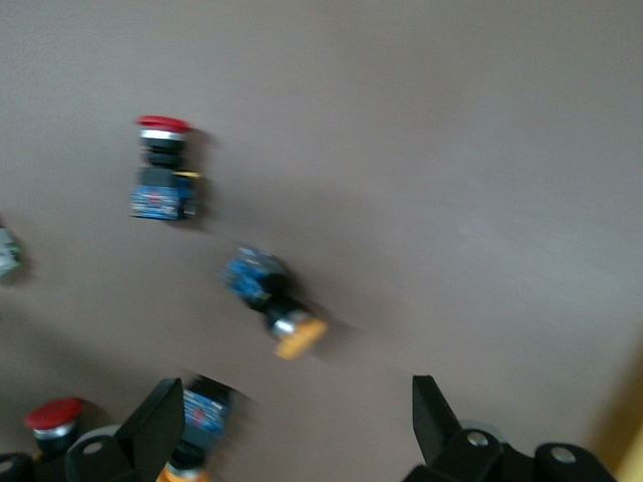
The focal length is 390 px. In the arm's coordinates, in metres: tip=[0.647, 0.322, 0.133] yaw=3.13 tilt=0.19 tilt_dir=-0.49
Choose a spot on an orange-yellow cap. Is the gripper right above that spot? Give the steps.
Orange-yellow cap: at (308, 330)
Going straight down, the gripper lands at: (338, 314)
Offset right in the picture ≈ -0.015 m
Offset up in the picture ≈ -0.004 m
Picture right, in the arm's axes = (cos(yaw), sin(yaw)) = (cos(3.13), sin(3.13)) = (-1.000, 0.012)
Picture up, in the arm's axes = (-sin(yaw), cos(yaw)) = (-0.012, -1.000)
Move = offset right * picture right + offset up * picture up = -0.015 * (-1.000, 0.012) + (-0.004) * (-0.012, -1.000) = (0.015, 0.004) m
New position = tip + move = (0.647, 0.322) + (0.015, 0.004) = (0.662, 0.326) m
Distance to move = sqrt(0.015^2 + 0.004^2) = 0.016 m
Lined up (within 0.02 m)? 0.016 < 0.02, so yes
